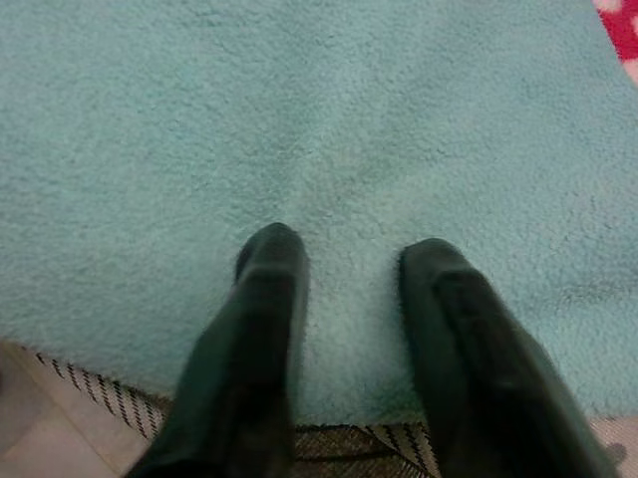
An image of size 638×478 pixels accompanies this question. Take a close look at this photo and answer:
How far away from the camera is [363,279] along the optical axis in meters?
0.10

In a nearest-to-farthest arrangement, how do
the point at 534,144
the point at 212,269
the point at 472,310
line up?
the point at 472,310 < the point at 212,269 < the point at 534,144

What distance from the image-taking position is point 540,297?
103 millimetres

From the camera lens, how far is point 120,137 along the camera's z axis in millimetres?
97

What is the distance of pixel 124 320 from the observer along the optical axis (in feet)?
0.29

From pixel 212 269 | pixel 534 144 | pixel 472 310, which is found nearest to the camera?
pixel 472 310

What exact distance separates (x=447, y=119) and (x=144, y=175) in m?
0.08

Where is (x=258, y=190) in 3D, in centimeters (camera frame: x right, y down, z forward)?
(-1.5, -1.1, 10.0)

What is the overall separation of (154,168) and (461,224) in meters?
0.08

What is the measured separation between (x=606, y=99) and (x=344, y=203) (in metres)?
0.09

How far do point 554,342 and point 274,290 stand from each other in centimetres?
7.6

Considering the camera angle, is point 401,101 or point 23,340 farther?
point 401,101

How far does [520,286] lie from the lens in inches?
4.06

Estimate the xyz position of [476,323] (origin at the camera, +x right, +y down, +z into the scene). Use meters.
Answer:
(0.025, 0.014, 0.064)

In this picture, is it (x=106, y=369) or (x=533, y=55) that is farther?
(x=533, y=55)

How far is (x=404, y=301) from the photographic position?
92 mm

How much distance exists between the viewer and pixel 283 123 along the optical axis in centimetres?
10.3

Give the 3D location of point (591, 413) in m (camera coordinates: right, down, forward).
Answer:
(0.065, 0.042, 0.097)

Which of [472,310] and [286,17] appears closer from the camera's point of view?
[472,310]

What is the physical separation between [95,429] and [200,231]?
1.594 feet

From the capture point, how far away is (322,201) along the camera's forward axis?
10.1 cm

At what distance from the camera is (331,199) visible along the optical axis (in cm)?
10.2

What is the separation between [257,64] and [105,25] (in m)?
0.04
